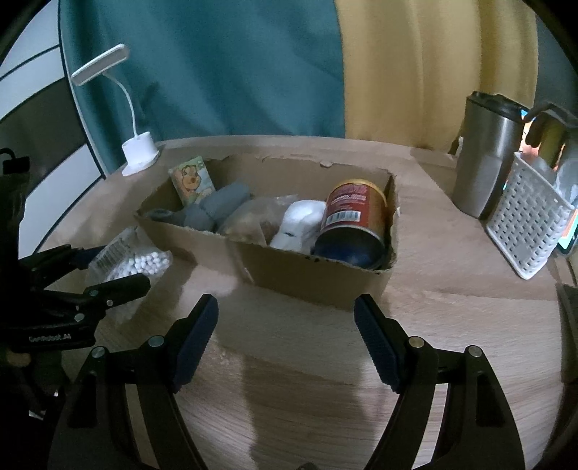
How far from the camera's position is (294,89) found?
0.387 m

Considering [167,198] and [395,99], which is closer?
[167,198]

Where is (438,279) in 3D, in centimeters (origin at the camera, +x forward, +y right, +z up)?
(18.3, 15.2, -4.3)

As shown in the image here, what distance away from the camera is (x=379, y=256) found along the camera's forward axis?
14.9 cm

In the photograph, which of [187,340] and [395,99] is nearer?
[187,340]

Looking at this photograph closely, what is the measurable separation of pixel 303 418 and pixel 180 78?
65.1cm

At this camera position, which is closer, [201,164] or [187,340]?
[187,340]

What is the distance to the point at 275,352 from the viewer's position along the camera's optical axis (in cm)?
16.1

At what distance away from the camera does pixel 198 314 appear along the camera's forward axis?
90 millimetres

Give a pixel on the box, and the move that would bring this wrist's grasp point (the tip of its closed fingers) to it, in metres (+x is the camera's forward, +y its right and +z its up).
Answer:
(318, 278), offset (0.023, 0.021, 0.007)

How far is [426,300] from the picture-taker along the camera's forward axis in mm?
171

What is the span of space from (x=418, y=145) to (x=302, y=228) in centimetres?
37.9

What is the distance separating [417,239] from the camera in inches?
8.75

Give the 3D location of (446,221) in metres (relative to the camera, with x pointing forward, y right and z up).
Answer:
(0.235, 0.208, 0.019)

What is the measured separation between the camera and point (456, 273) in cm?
18.2

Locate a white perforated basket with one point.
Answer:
(527, 221)

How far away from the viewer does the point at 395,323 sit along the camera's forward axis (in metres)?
0.082

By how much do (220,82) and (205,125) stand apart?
0.472ft

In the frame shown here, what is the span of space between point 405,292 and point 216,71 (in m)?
0.537

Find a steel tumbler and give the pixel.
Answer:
(484, 159)
